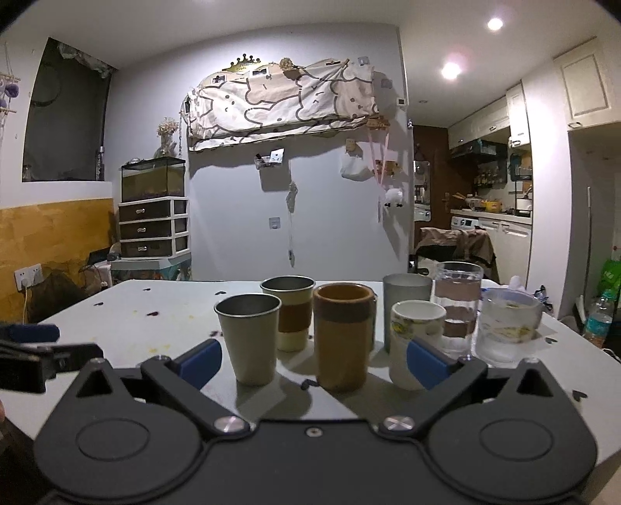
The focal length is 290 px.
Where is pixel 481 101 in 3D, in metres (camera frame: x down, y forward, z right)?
(-1.502, 1.954, 1.481)

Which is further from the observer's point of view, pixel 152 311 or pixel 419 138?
pixel 419 138

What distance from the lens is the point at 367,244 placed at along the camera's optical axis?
53.25 inches

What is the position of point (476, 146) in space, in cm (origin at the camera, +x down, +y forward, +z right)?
(-124.9, 241.7, 162.3)

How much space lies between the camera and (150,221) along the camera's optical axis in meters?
1.163

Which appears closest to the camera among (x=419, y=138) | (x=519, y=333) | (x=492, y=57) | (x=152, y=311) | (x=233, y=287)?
(x=519, y=333)

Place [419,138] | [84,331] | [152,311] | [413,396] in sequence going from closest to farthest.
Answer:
[413,396] → [84,331] → [152,311] → [419,138]

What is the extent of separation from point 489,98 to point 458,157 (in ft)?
3.476

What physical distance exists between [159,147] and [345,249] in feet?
3.711

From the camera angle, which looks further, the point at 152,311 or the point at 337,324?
the point at 152,311

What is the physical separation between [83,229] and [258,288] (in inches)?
45.75

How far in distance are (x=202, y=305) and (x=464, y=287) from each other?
53.4 centimetres

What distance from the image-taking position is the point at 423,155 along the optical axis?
3.065 m

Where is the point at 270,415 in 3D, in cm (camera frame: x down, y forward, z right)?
(15.7, 28.2, -4.9)

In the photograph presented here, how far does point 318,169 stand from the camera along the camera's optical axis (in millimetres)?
1289

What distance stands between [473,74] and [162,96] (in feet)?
6.720

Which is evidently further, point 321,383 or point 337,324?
point 321,383

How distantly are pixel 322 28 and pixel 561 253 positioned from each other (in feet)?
6.072

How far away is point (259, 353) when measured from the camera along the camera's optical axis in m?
0.322

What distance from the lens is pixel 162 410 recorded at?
0.180 ft

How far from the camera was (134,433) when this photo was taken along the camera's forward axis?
4.5 cm

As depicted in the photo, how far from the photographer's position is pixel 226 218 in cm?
136.5

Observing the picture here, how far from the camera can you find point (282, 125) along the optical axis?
1.213 metres
